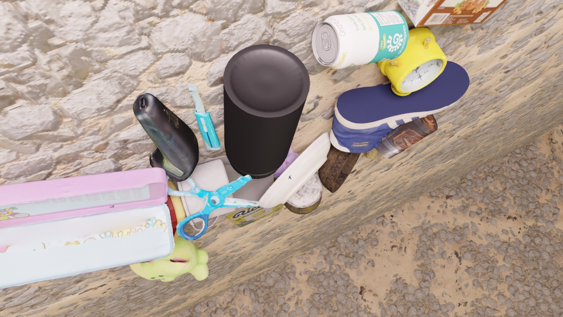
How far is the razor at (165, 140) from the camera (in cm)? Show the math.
Edge pixels: (151, 94), (179, 181)
Actual size across the line of sight ~ 10.4 cm
Apparent size = sqrt((179 - 151)**2 + (181 - 94)**2) = 91 px
Focal length ~ 400 px
Depth = focal length * actual size / apparent size = 400 * 10.4 / 91 = 45.7 cm
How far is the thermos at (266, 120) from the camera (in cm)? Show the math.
Edge pixels: (262, 44), (262, 178)
Actual size across the line of sight ~ 16.1 cm
Apparent size = 178 - 44 = 134 px
Depth = focal length * actual size / apparent size = 400 * 16.1 / 134 = 48.1 cm
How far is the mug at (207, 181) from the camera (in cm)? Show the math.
Edge pixels: (199, 162), (216, 216)
Actual size across the line of sight ~ 8.4 cm
Apparent size = sqrt((216 - 199)**2 + (216 - 162)**2) = 57 px
Depth = focal length * actual size / apparent size = 400 * 8.4 / 57 = 58.9 cm
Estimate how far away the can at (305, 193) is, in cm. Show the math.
Edge pixels: (288, 209), (319, 179)
Actual size across the line of sight ~ 9.4 cm
Apparent size = sqrt((319 - 288)**2 + (209 - 179)**2) = 43 px
Depth = focal length * actual size / apparent size = 400 * 9.4 / 43 = 87.4 cm
